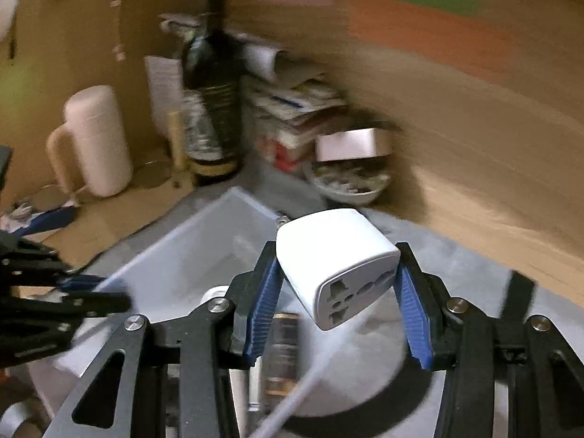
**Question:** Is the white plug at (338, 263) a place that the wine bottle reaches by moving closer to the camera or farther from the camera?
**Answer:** Closer.

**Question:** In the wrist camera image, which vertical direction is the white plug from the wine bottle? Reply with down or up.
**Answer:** Down.

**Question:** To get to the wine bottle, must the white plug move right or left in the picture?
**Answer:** Left.

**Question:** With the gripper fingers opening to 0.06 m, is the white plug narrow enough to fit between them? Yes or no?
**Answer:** Yes.

